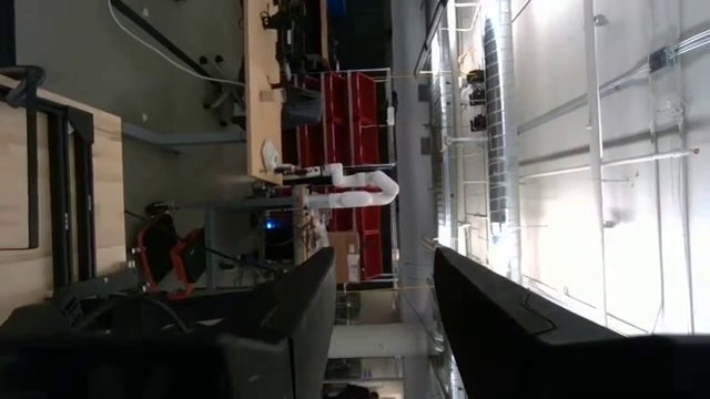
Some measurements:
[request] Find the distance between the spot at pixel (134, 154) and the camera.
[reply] 211.1 centimeters
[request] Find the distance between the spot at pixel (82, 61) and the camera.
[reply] 172.5 centimeters
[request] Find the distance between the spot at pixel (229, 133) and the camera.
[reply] 233.2 centimeters
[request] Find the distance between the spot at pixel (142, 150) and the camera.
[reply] 219.6 centimeters
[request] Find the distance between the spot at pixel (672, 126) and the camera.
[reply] 221.7 centimeters
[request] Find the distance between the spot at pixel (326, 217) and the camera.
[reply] 281.2 centimeters
